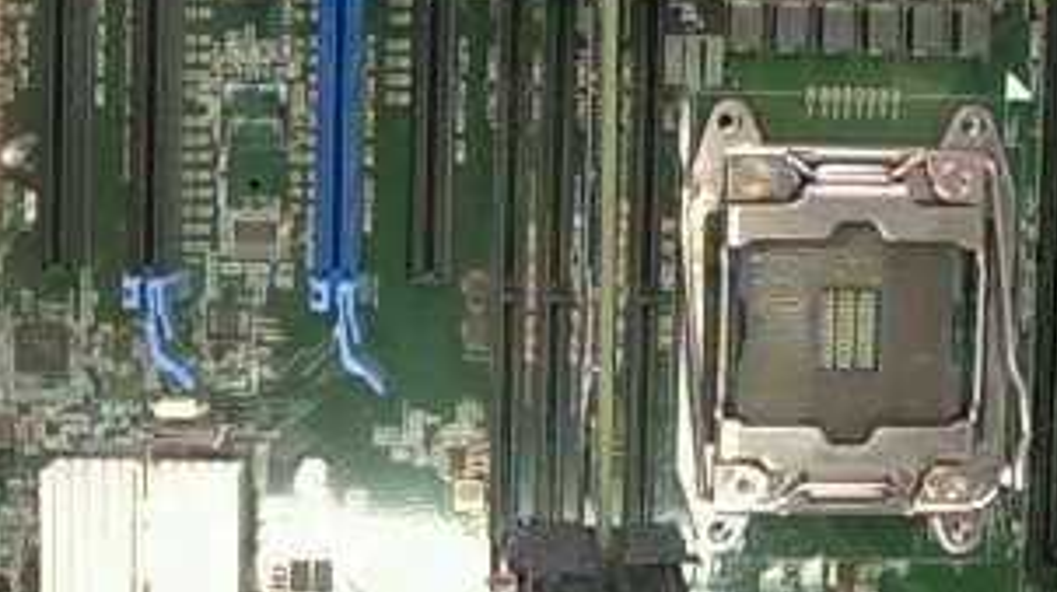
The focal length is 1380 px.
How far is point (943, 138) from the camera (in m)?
0.316
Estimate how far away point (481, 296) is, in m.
0.313
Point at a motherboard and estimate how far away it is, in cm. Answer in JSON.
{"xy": [418, 120], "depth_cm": 31.0}
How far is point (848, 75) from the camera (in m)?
0.315
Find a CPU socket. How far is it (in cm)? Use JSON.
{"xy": [852, 383], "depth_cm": 31.4}
